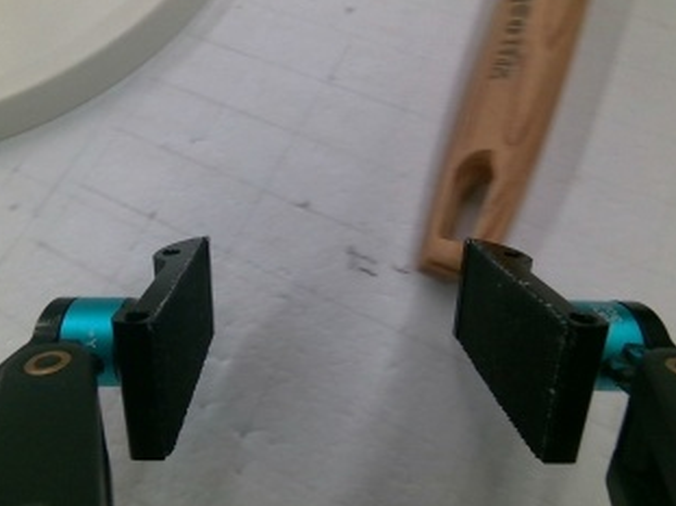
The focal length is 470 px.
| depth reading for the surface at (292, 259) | 0.119 m |
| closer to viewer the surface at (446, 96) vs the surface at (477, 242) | the surface at (477, 242) |
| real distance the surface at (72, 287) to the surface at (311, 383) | 0.066 m |
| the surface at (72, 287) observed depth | 0.115 m |
